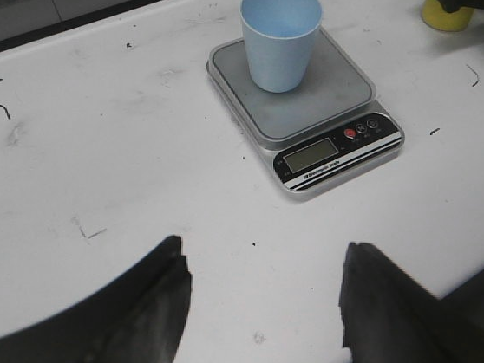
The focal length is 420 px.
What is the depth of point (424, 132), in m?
0.473
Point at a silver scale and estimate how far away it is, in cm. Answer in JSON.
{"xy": [320, 133], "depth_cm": 43.8}
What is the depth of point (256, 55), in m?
0.398
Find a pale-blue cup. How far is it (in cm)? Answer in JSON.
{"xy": [279, 13], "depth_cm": 42.5}
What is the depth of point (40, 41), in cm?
52.1
